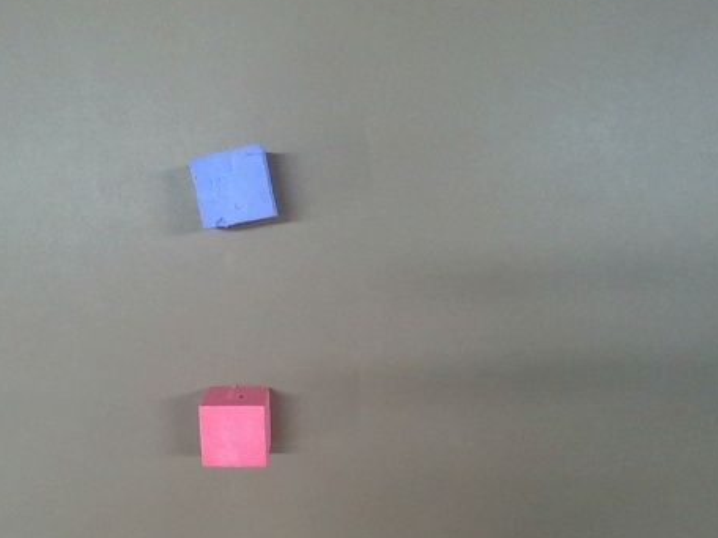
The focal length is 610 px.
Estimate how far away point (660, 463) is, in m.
0.60
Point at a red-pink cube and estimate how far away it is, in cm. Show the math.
Location: (235, 428)
Opposite edges: (234, 386), (234, 466)
Span in pixels = 466 − 386 = 80 px
True span ≈ 7.7 cm
Distance from the camera = focal length × true span ÷ span in pixels = 610 × 7.7 ÷ 80 = 58.7 cm
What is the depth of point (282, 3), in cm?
52.3
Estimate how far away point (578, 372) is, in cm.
58.2
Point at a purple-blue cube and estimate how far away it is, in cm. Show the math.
Location: (232, 180)
Opposite edges: (197, 195), (270, 179)
Span in pixels = √((270 − 197)² + (195 − 179)²) = 75 px
True span ≈ 6.1 cm
Distance from the camera = focal length × true span ÷ span in pixels = 610 × 6.1 ÷ 75 = 49.6 cm
